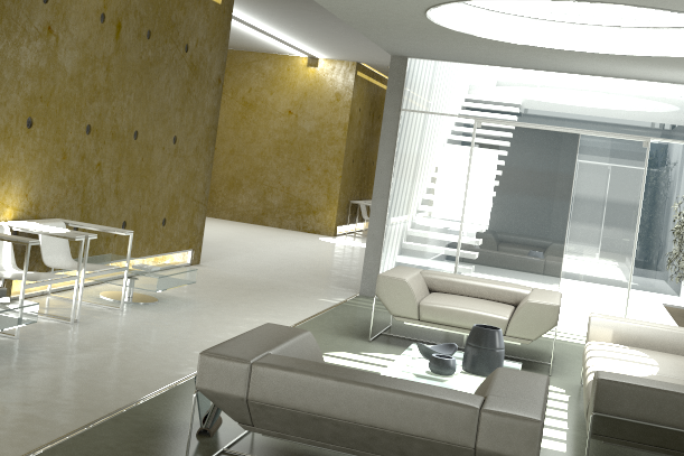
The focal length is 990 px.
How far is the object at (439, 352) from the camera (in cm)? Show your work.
Opposite edges: (417, 347), (457, 348)
True span: about 27.0 cm
Apparent span = sqrt((457 - 417)^2 + (348 - 347)^2) = 40 px
Depth = focal length * true span / apparent span = 990 * 27.0 / 40 = 668.2 cm
